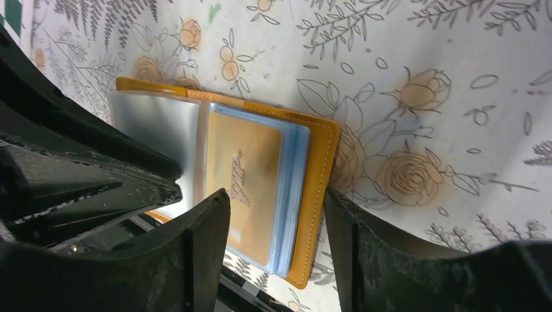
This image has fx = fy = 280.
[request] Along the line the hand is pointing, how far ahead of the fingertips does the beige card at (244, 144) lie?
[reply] 28 millimetres
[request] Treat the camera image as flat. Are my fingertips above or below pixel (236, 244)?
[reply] above
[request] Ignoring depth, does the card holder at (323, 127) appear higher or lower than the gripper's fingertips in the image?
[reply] higher
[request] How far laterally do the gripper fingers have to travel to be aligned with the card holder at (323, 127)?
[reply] right by 23 millimetres
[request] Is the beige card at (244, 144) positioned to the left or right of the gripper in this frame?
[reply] left
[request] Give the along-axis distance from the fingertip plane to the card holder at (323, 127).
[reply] 21 millimetres
